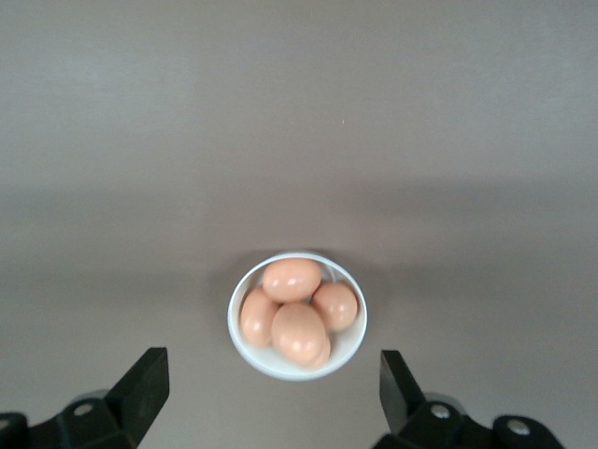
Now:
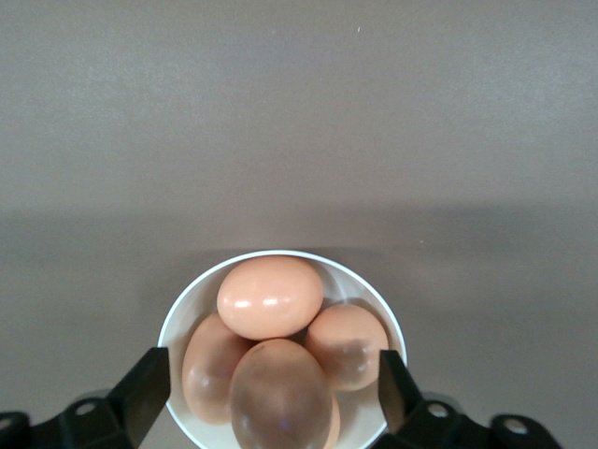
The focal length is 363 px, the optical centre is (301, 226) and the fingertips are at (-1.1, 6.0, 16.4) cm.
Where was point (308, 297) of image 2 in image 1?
[313, 279]
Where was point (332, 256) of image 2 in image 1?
[327, 254]
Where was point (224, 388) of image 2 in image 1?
[267, 328]
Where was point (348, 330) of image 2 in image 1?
[335, 298]
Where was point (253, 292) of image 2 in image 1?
[282, 277]
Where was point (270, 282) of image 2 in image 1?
[291, 271]
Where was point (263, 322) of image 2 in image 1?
[288, 293]
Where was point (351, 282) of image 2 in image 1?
[339, 272]
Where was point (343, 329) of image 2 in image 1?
[332, 297]
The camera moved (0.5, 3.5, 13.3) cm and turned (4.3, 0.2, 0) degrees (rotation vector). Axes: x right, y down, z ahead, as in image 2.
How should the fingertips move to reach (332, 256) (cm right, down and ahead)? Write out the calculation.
In image 1: (327, 254)
Lens distortion: small
Without the rotation = (327, 254) rotated by (-4.3, -0.2, 0) degrees = (326, 282)
Disparity in y = 282 − 256 = 26 px
Pixels from centre = 282 − 226 = 56 px
Depth = (focal length × move down − pixels from centre × move ahead) / disparity = (363 × 3.5 − 56 × 13.3) / 26 = (1270.5 − 744.8) / 26 = 525.7 / 26 = 20.2 cm
Right of the camera = (x − centre x) × depth / focal length = (332 − 301) × 20.2 / 363 = 1.7 cm
Down from the camera = (y − centre y) × depth / focal length = (256 − 226) × 20.2 / 363 = 1.7 cm
Offset = (right, down, depth) − fingertips = (1.7, 1.7, 20.2) − (-1.1, 6.0, 16.4) = (2.8, -4.3, 3.8) cm
Between the fingers? no
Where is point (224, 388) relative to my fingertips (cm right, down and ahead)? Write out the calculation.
In image 1: (267, 328)
Lens distortion: small
Without the rotation = (267, 328) rotated by (-4.3, -0.2, 0) degrees = (265, 358)
Disparity in x = 265 − 224 = 41 px
Pixels from centre = 265 − 301 = -36 px
Depth = (focal length × move right − pixels from centre × move ahead) / disparity = (363 × 0.5 − (-36) × 13.3) / 41 = (181.5 − (-478.8)) / 41 = 660.3 / 41 = 16.1 cm
Right of the camera = (x − centre x) × depth / focal length = (224 − 301) × 16.1 / 363 = -3.4 cm
Down from the camera = (y − centre y) × depth / focal length = (388 − 226) × 16.1 / 363 = 7.2 cm
Offset = (right, down, depth) − fingertips = (-3.4, 7.2, 16.1) − (-1.1, 6.0, 16.4) = (-2.3, 1.2, -0.3) cm
Between the fingers? maybe
